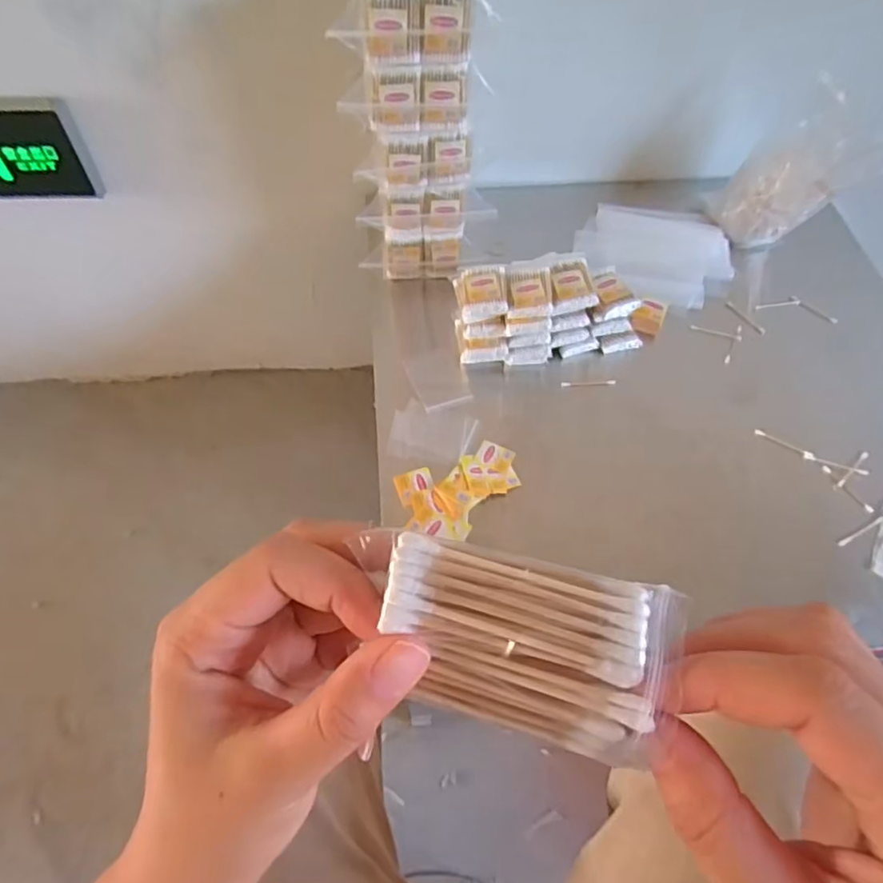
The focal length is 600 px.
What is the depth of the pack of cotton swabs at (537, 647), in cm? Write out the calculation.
Edges: (351, 549), (684, 621)
Real size ~ 9.6 cm
Size in pixels = sqrt((684 - 351)**2 + (621 - 549)**2) = 341 px
Distance = focal length * real size / size in pixels = 600 * 9.6 / 341 = 16.9 cm
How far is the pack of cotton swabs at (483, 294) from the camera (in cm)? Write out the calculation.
Edges: (480, 266), (480, 322)
Real size ~ 7.1 cm
Size in pixels = 322 - 266 = 56 px
Distance = focal length * real size / size in pixels = 600 * 7.1 / 56 = 76.1 cm
